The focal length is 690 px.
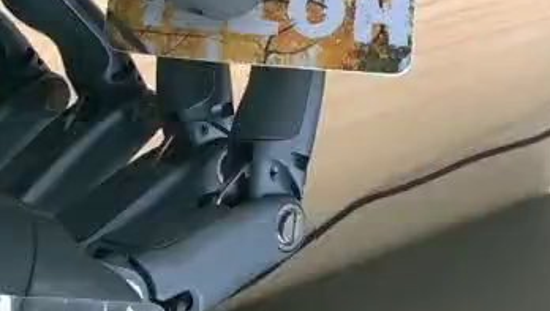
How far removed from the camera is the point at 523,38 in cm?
38.2

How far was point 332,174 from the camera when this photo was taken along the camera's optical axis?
0.400 m

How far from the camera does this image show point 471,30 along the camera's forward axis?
1.186 feet

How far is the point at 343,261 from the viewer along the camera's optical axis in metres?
0.461

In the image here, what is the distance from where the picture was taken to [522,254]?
1.466 feet

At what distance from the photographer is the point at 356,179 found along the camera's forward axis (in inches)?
16.22

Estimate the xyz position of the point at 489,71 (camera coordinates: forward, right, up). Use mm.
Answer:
(391, 122, 48)

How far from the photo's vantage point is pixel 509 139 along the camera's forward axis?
0.447 metres

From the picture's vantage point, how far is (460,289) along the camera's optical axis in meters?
0.430

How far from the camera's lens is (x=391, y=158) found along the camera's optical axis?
1.350ft
